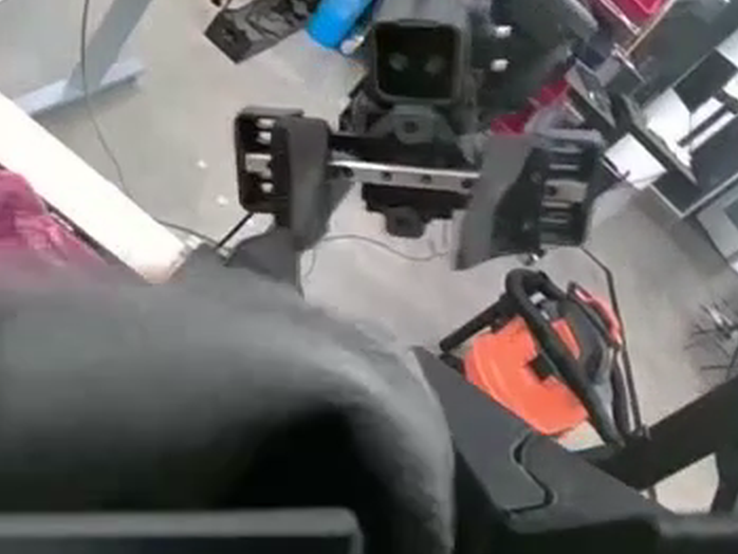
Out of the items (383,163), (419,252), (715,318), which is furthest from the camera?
(715,318)

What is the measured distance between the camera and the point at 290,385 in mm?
73

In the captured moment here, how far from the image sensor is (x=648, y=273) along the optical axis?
5.224 m

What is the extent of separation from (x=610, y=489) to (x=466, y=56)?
0.982ft

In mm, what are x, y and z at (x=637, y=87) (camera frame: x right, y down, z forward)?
(1660, -1177, 4323)

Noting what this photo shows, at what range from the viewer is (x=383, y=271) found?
9.844 feet

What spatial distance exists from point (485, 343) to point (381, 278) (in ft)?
1.760

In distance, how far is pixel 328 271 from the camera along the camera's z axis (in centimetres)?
270.2

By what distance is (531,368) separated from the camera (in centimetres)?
249.9

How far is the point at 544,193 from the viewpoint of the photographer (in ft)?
1.096

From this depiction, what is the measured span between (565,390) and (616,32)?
112.67 inches

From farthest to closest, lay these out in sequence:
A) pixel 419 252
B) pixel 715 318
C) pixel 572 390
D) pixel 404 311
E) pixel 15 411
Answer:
pixel 715 318
pixel 419 252
pixel 404 311
pixel 572 390
pixel 15 411

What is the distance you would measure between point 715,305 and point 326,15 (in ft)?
12.180

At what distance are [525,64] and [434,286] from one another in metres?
2.844

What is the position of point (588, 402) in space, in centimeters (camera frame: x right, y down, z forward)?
(76.7, 44.2, 246.1)

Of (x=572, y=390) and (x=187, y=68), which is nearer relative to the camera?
(x=572, y=390)

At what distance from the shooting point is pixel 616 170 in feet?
13.875

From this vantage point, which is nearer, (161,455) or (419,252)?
(161,455)

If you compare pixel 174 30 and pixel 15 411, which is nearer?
pixel 15 411

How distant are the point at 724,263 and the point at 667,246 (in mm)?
433

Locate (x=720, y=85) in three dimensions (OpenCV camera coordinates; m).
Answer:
(2.005, -1.099, 4.009)

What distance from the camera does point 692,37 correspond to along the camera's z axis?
14.593 feet

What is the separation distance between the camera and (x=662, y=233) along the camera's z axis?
5.629 metres
